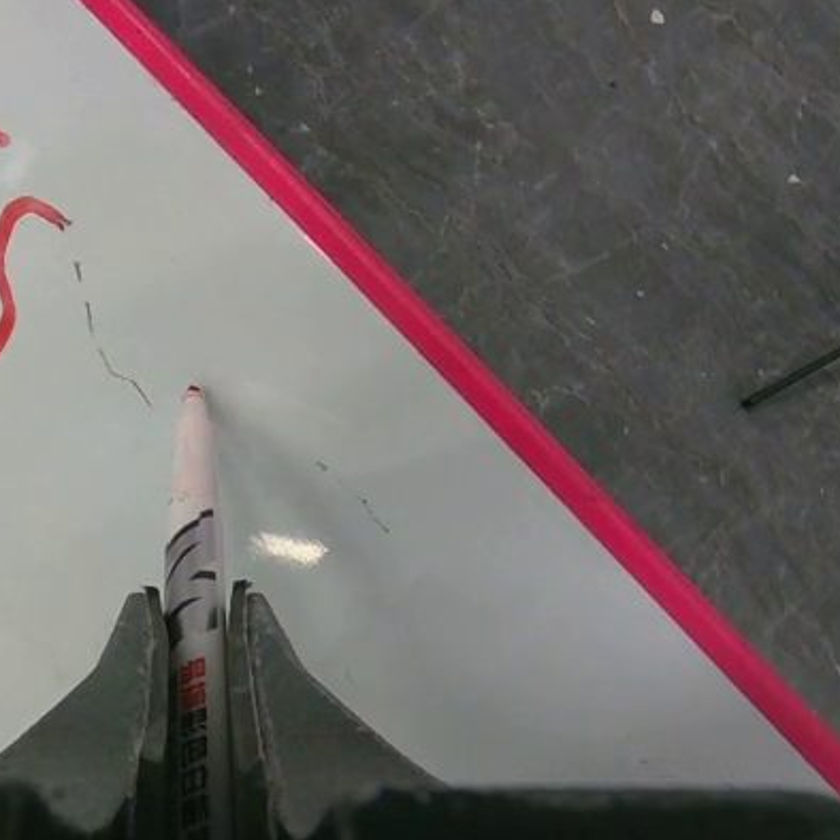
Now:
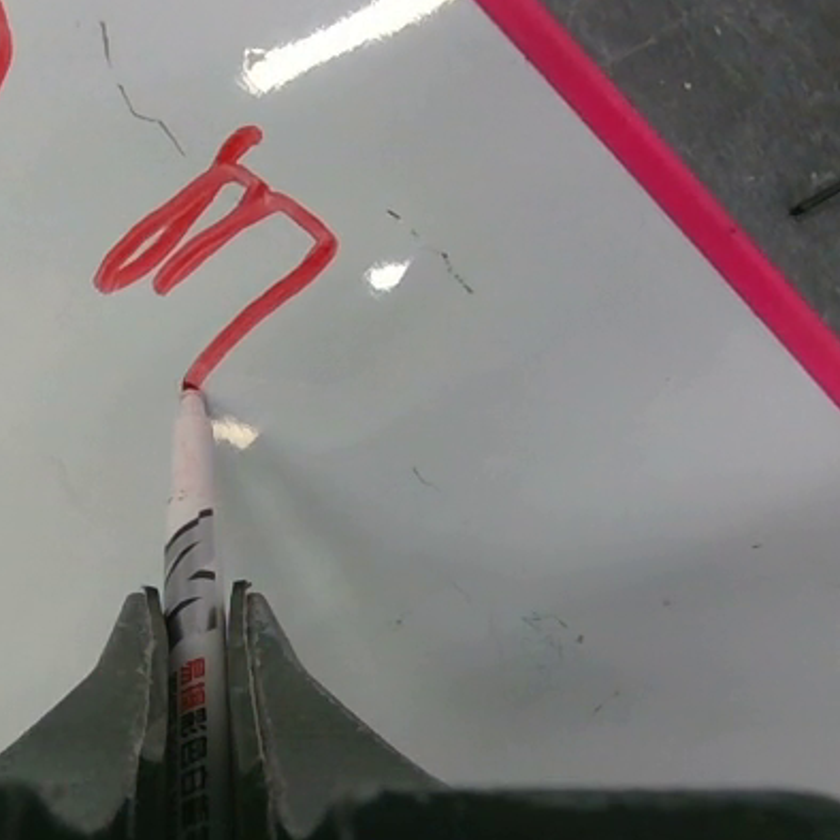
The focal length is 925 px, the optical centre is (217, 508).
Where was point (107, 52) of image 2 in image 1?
[94, 325]
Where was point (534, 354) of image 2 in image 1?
[444, 575]
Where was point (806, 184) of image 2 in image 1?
[755, 379]
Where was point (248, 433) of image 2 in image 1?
hidden
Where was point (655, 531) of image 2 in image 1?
[559, 728]
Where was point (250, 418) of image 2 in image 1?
hidden
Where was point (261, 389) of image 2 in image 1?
hidden
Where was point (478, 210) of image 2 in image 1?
[392, 458]
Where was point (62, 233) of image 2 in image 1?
[56, 460]
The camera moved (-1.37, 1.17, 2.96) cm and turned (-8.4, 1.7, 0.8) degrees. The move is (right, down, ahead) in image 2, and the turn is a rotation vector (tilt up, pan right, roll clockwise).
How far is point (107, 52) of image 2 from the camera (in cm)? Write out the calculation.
Same point in image 1: (94, 325)
Lens distortion: small
Without the rotation = (94, 325) rotated by (8.4, -1.7, -0.8) degrees = (57, 180)
Parallax in y = 180 - 52 = 128 px
Pixels from centre = 180 - 508 = -328 px
Depth = (focal length × move down - pixels from centre × move ahead) / parallax = (925 × 1.17 - (-328) × 2.96) / 128 = (1082.25 - (-970.88)) / 128 = 2053.13 / 128 = 16.0 cm
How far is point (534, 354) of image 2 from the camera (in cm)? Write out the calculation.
Same point in image 1: (444, 575)
Lens distortion: small
Without the rotation = (444, 575) rotated by (8.4, -1.7, -0.8) degrees = (415, 436)
Parallax in x = 415 - 534 = -119 px
Pixels from centre = 415 - 217 = 198 px
Depth = (focal length × move right - pixels from centre × move ahead) / parallax = (925 × (-1.37) - 198 × 2.96) / (-119) = (-1267.25 - 586.08) / (-119) = -1853.33 / (-119) = 15.6 cm
